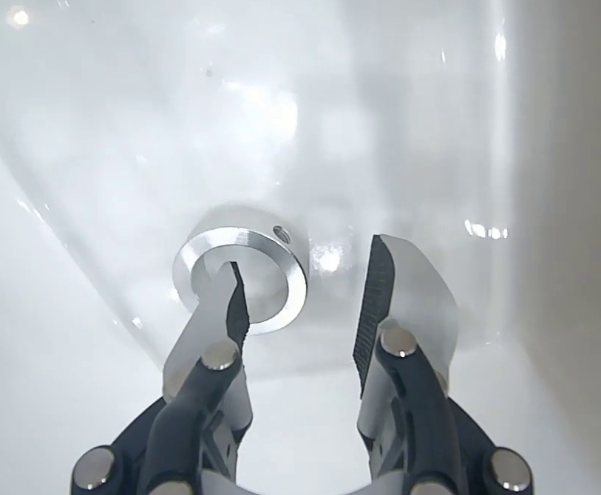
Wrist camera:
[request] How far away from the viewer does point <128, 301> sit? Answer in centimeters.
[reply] 16.2 cm
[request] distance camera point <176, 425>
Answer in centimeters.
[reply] 7.2 cm
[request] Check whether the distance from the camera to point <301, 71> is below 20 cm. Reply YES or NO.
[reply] YES
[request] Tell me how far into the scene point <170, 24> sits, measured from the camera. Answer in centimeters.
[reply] 11.0 cm
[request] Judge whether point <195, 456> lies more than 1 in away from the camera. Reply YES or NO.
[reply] YES
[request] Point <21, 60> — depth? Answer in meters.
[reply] 0.117 m
